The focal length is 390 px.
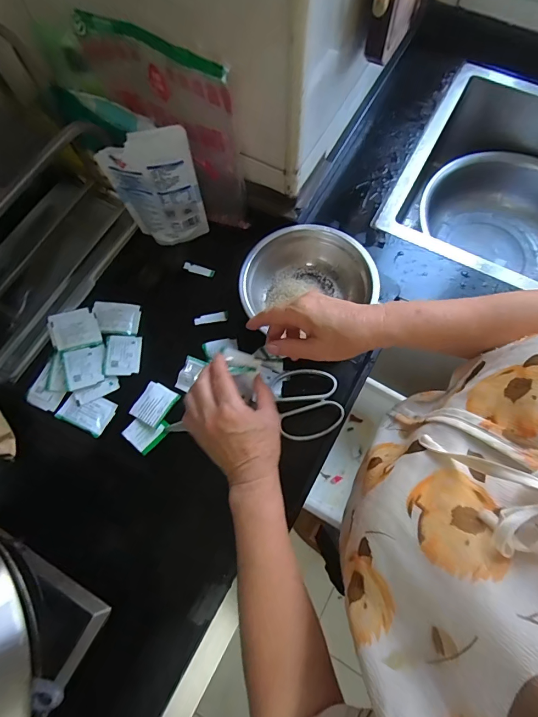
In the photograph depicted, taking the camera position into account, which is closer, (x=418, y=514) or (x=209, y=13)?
(x=418, y=514)

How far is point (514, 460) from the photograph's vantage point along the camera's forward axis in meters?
0.249

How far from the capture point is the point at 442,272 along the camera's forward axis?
1.910 ft

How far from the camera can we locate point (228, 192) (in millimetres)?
545

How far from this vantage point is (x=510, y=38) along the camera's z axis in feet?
2.386

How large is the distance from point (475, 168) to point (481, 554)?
831 mm

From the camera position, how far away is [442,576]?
0.215 meters

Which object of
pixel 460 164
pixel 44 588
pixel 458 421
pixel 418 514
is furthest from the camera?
pixel 460 164

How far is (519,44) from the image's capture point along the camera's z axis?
0.728 meters

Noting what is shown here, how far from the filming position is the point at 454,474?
262mm

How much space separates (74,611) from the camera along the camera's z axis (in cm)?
43.8

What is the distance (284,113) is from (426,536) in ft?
1.485

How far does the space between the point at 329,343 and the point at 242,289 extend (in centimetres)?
18.3

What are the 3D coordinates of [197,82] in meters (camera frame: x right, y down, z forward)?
(-0.073, -0.283, 0.397)

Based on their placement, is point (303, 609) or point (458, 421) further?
point (303, 609)

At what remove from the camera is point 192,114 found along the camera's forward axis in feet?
1.429

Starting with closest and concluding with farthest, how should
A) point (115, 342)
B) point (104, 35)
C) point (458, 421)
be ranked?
point (458, 421)
point (104, 35)
point (115, 342)

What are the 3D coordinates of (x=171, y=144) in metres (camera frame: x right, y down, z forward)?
(-0.113, -0.248, 0.449)

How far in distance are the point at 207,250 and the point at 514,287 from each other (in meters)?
0.469

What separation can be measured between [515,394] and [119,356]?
18.50 inches

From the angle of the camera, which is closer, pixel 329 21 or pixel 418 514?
pixel 418 514

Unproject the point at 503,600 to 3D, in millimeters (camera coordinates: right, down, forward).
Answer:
(115, 119, 190)

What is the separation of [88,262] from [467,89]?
759 millimetres
